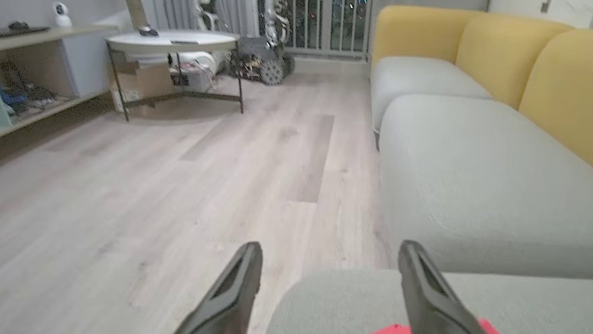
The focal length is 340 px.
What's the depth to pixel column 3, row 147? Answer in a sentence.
From the look of it, pixel column 3, row 147 is 6.5 feet from the camera.
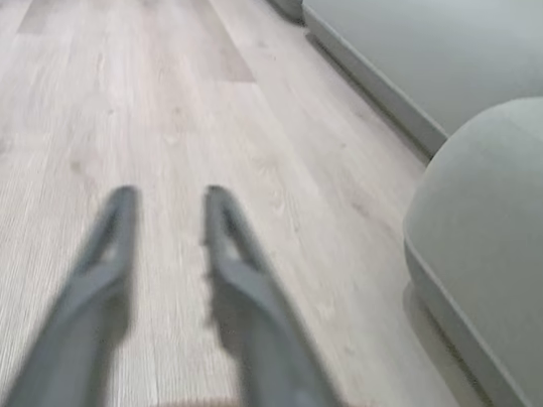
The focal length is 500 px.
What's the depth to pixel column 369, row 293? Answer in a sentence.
From the look of it, pixel column 369, row 293 is 2.8 feet from the camera.
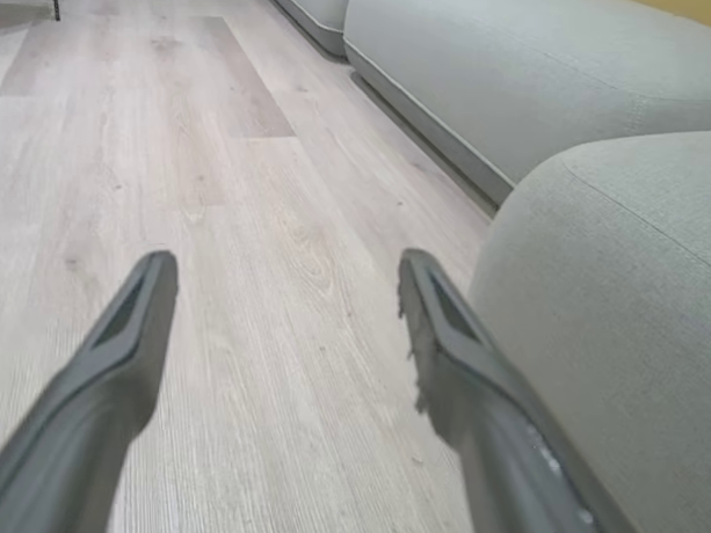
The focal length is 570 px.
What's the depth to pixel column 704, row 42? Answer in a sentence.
From the look of it, pixel column 704, row 42 is 3.5 feet from the camera.
